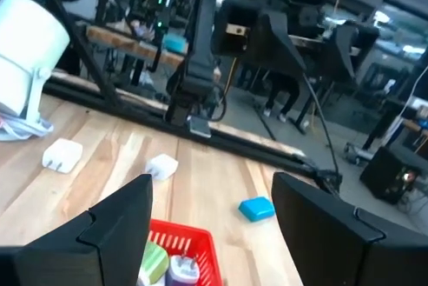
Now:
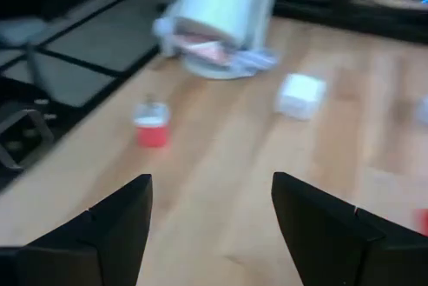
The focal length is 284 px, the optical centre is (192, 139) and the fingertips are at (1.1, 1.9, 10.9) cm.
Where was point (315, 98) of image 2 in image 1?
[75, 157]
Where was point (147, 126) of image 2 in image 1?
out of view
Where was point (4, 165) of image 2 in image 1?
out of view
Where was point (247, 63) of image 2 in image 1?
[21, 129]
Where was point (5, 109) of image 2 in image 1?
out of view
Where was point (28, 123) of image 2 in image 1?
out of view
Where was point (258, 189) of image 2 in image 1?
[10, 224]
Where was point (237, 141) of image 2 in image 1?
out of view
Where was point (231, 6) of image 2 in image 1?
[6, 81]
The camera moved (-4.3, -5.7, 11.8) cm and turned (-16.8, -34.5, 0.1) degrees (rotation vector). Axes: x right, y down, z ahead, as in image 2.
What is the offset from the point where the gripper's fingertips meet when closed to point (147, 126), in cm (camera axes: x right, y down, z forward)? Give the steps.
Same point in image 1: out of view, so can't triangulate
Depth by eye ≈ 26.5 cm
Right of the camera = (x - centre x) * depth / focal length = (147 - 192) * 26.5 / 284 = -4.2 cm
Down from the camera = (y - centre y) * depth / focal length = (126 - 139) * 26.5 / 284 = -1.2 cm
From the fingertips = (right, down, depth) - fingertips = (-4.2, -1.2, 26.5) - (1.1, 1.9, 10.9) = (-5.3, -3.1, 15.6) cm
Would closing now pinch that exact spot? no
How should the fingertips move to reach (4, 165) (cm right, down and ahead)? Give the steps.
Same point in image 1: out of view, so can't triangulate
Depth by eye ≈ 24.2 cm
Right of the camera ≈ -16.2 cm
Down from the camera ≈ 2.2 cm
From the fingertips = (right, down, depth) - fingertips = (-16.2, 2.2, 24.2) - (1.1, 1.9, 10.9) = (-17.3, 0.3, 13.3) cm
Would closing now pinch that exact spot? no
